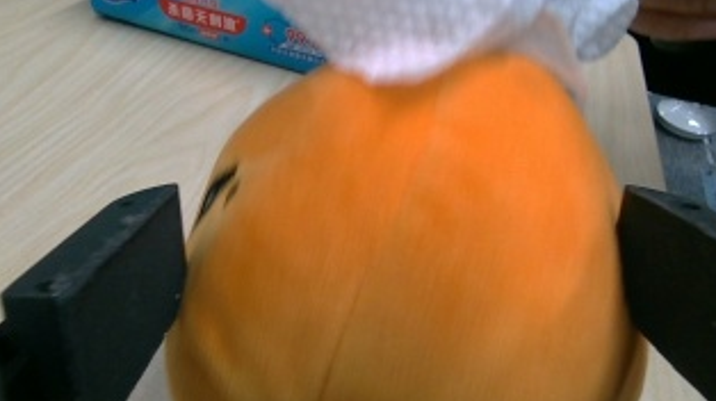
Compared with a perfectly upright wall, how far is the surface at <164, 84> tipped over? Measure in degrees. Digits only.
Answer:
90
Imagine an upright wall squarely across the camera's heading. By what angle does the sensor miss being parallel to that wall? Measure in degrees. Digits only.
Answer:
45
